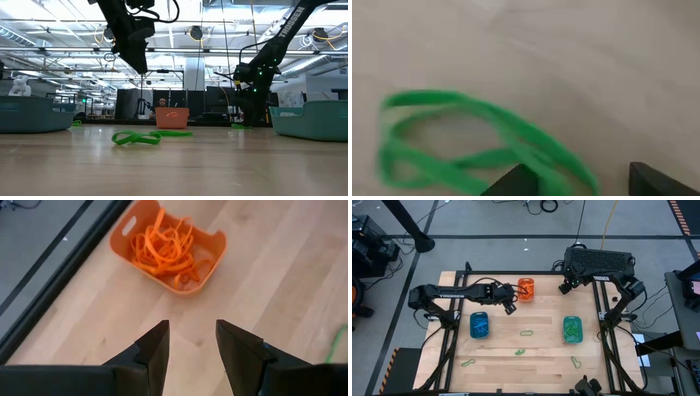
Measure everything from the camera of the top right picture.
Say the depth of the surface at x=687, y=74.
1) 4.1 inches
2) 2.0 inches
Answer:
1
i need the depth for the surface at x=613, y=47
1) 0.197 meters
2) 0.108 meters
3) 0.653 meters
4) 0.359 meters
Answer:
2
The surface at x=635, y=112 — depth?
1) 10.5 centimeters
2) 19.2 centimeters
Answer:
1
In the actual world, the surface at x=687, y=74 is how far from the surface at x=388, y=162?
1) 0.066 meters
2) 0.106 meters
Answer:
2
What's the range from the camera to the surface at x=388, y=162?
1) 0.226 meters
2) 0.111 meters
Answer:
2
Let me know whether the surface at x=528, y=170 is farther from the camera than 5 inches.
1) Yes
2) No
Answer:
2
